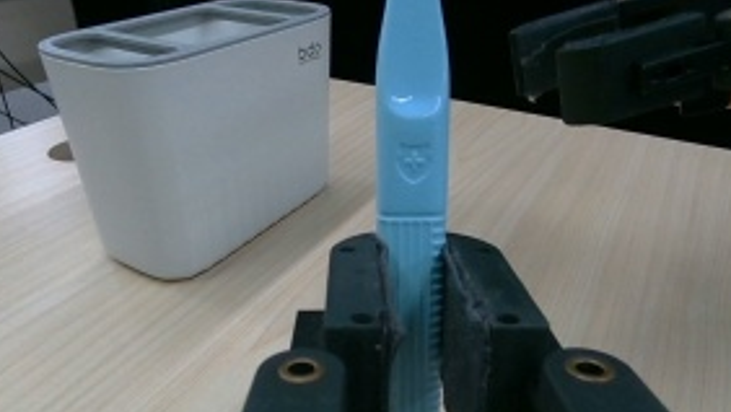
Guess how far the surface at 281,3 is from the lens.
approx. 339 mm
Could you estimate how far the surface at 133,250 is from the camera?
approx. 282 mm
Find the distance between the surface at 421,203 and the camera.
approx. 86 mm
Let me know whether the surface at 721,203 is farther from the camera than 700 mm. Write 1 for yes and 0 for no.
0
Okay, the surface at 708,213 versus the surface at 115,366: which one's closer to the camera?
the surface at 115,366
